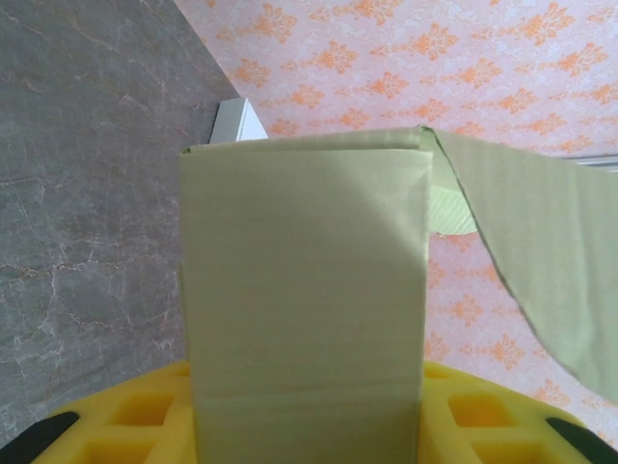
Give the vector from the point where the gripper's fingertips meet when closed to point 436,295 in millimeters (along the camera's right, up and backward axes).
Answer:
(250, -83, -624)

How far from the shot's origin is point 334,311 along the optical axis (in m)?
0.06

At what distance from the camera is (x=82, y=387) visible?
0.968 feet

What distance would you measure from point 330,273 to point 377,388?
0.072 feet

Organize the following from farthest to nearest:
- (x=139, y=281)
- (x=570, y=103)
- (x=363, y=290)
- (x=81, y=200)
1. (x=570, y=103)
2. (x=139, y=281)
3. (x=81, y=200)
4. (x=363, y=290)

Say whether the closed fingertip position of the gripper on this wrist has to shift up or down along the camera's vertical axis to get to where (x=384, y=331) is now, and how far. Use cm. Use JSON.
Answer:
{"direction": "up", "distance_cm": 1.9}

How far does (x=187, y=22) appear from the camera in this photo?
1.488 feet

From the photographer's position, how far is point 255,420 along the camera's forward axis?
6.4 centimetres

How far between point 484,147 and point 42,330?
30.5 centimetres

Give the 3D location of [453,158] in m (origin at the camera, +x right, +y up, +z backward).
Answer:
(0.026, 0.013, -0.067)

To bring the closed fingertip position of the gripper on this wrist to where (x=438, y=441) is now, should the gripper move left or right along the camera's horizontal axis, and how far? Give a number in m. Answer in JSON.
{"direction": "right", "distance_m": 0.019}

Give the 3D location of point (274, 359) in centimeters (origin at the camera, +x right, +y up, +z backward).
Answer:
(-0.5, -2.1, -6.2)

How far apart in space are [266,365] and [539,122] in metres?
0.71

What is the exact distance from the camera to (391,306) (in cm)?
6.2

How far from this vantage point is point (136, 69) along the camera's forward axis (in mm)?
365

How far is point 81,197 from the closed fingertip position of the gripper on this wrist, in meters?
0.28

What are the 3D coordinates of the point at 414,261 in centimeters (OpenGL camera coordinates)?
(1.8, -0.5, -6.0)

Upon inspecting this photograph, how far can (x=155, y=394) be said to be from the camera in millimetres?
71

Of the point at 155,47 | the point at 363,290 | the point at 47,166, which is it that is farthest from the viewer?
the point at 155,47

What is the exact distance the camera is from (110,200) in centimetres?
32.9

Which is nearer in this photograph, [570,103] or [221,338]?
[221,338]

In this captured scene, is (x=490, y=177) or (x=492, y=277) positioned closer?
(x=490, y=177)

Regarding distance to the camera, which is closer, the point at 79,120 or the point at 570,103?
the point at 79,120

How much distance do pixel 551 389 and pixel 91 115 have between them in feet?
2.45

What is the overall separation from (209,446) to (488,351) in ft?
2.32

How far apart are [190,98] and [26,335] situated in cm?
31.1

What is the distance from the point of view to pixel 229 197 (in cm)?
5.7
